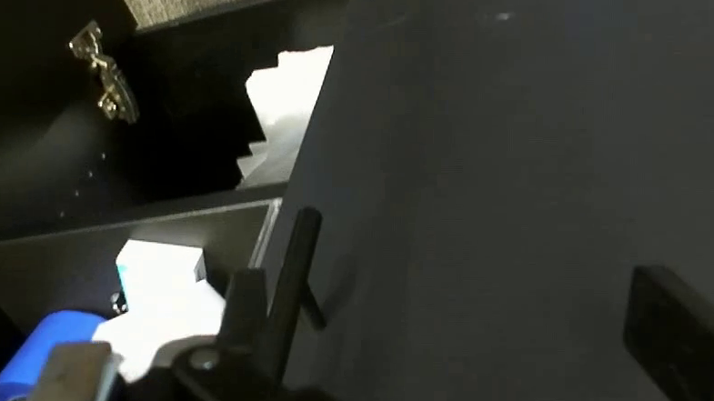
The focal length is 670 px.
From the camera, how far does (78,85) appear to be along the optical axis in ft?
2.27

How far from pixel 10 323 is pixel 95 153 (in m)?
0.22

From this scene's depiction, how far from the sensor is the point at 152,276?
46.5cm

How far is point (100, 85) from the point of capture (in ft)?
2.39

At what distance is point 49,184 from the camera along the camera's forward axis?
625 mm

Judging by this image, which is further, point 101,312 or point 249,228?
point 101,312

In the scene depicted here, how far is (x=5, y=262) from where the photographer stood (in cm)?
50.4

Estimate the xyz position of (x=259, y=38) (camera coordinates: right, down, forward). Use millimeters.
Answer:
(-116, -192, 798)

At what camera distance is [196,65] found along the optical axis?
0.82 m

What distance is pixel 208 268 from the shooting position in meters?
0.47

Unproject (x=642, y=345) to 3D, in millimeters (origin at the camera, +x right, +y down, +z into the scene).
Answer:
(67, 34, 157)

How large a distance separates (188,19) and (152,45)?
0.187 ft

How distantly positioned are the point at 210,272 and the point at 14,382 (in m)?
0.17

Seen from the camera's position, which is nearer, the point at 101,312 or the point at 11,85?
the point at 101,312

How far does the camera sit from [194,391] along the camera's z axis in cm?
10.4

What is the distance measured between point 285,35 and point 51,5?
254 millimetres

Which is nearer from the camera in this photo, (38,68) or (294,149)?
(38,68)

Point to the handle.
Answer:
(297, 269)
